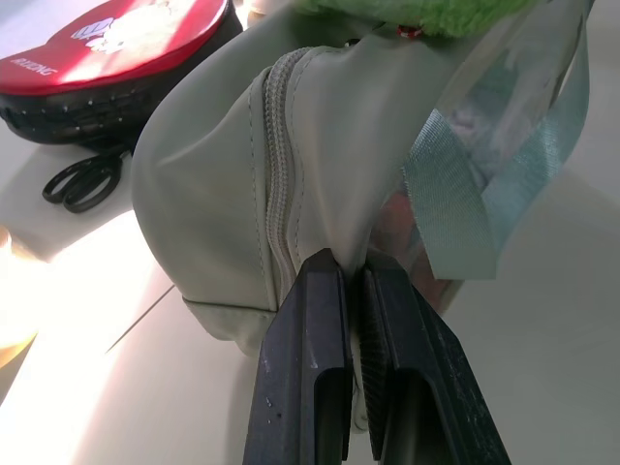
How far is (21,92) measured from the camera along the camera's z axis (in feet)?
0.96

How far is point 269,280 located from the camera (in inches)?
4.84

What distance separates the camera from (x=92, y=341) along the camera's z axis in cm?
23.8

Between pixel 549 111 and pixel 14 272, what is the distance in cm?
31.4

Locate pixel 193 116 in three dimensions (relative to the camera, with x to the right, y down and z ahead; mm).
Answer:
(-34, -34, 110)

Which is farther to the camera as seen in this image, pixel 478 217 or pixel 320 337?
pixel 478 217

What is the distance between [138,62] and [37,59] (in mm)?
98

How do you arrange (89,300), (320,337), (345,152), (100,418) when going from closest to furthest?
(320,337) < (345,152) < (100,418) < (89,300)

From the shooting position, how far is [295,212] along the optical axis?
0.10m

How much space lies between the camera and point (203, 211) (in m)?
0.11

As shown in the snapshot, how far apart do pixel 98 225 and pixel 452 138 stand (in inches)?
11.22

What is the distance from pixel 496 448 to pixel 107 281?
27.0 cm

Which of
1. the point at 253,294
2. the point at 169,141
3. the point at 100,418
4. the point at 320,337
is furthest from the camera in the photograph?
the point at 100,418

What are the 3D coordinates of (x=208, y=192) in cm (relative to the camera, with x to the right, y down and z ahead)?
(-2.9, -1.2, 11.0)

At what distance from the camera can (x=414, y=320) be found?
68 mm

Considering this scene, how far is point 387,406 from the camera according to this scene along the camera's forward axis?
65 millimetres

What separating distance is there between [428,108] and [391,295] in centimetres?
4.5

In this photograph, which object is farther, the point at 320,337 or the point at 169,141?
the point at 169,141

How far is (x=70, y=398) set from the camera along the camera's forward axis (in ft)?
0.71

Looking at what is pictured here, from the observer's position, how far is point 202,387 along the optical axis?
0.21m

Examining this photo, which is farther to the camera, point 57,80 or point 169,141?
point 57,80

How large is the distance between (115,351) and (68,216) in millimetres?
141

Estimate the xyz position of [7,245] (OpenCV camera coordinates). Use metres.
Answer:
(-0.193, 0.007, 0.239)
